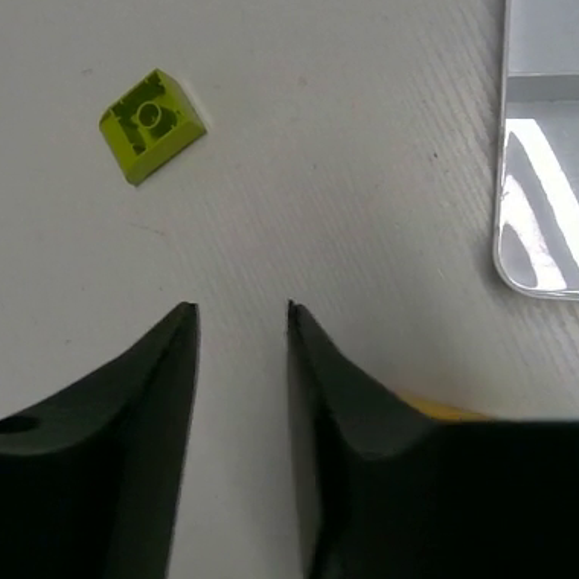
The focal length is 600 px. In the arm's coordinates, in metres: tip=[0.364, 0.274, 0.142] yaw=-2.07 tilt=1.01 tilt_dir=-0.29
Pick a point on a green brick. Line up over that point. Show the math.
Green brick: at (153, 121)
Where the gripper would land: (341, 313)
Error right in the image ≈ -0.090 m
Error up in the image ≈ 0.091 m
Image right, in the arm's axes = (cos(yaw), sin(yaw)) = (cos(-2.07), sin(-2.07)) = (-0.479, -0.878)
Image up, in the arm's axes = (-sin(yaw), cos(yaw)) = (0.878, -0.479)
Move = error right * image right + error up * image up = -0.090 * (-0.479, -0.878) + 0.091 * (0.878, -0.479) = (0.123, 0.035) m
New position = tip + move = (0.364, 0.274) + (0.123, 0.035) = (0.487, 0.309) m
Length of the move = sqrt(0.123^2 + 0.035^2) = 0.128 m
Lined up to begin with (within 0.02 m)? 0.128 >= 0.02, so no
